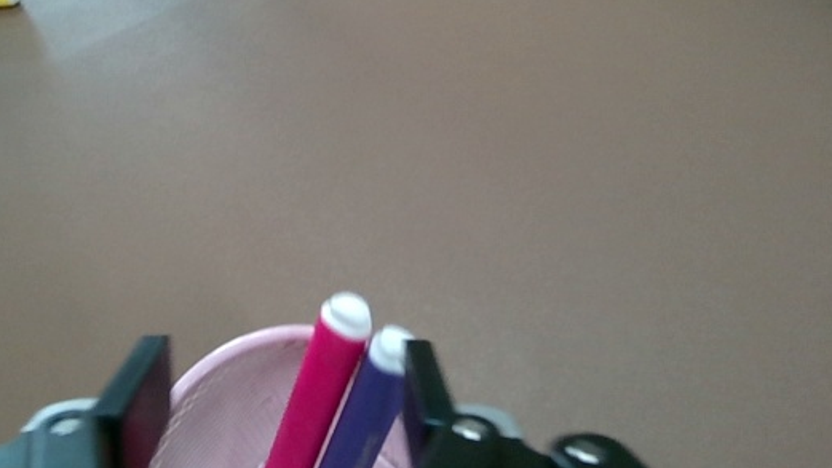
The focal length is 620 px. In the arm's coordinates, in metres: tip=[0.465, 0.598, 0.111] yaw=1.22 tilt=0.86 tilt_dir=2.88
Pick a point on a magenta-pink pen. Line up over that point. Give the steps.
Magenta-pink pen: at (307, 416)
Where the gripper would land: (298, 389)
Error right in the image ≈ 0.002 m
Error up in the image ≈ -0.006 m
Image right, in the arm's axes = (cos(yaw), sin(yaw)) = (cos(1.22), sin(1.22)) = (0.344, 0.939)
Image up, in the arm's axes = (-sin(yaw), cos(yaw)) = (-0.939, 0.344)
Move = error right * image right + error up * image up = 0.002 * (0.344, 0.939) + (-0.006) * (-0.939, 0.344) = (0.006, 0.000) m
Target = tip + move = (0.465, 0.598) + (0.006, 0.000) = (0.471, 0.598) m
Distance to move = sqrt(0.006^2 + 0.000^2) = 0.006 m
Lined up already (within 0.02 m)? 0.006 < 0.02, so yes
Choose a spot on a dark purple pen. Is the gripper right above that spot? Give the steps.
Dark purple pen: at (353, 430)
Where the gripper would land: (298, 389)
Error right in the image ≈ 0.015 m
Error up in the image ≈ -0.010 m
Image right, in the arm's axes = (cos(yaw), sin(yaw)) = (cos(1.22), sin(1.22)) = (0.344, 0.939)
Image up, in the arm's axes = (-sin(yaw), cos(yaw)) = (-0.939, 0.344)
Move = error right * image right + error up * image up = 0.015 * (0.344, 0.939) + (-0.010) * (-0.939, 0.344) = (0.015, 0.011) m
Target = tip + move = (0.465, 0.598) + (0.015, 0.011) = (0.480, 0.609) m
Distance to move = sqrt(0.015^2 + 0.011^2) = 0.019 m
Lined up (within 0.02 m)? 0.019 < 0.02, so yes
